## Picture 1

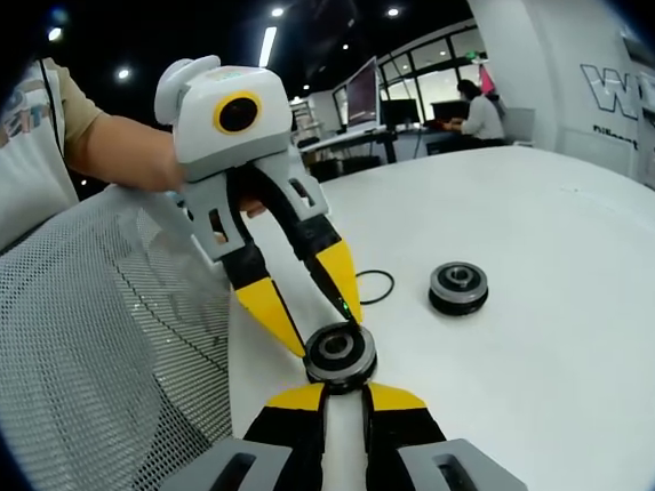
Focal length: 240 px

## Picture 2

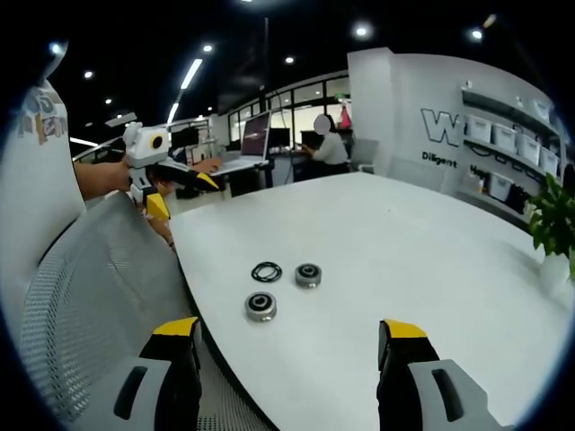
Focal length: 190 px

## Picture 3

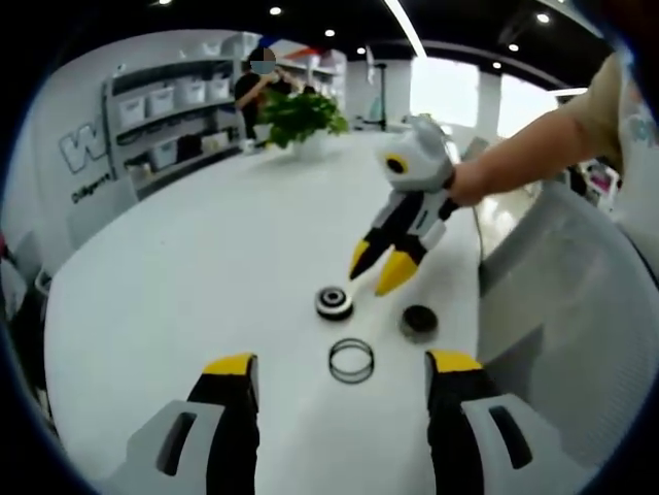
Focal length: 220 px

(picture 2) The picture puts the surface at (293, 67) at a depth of 2637 mm.
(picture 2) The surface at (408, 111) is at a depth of 1720 mm.
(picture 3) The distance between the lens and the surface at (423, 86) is 3380 mm.
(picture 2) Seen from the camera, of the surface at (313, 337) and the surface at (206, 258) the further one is the surface at (206, 258).
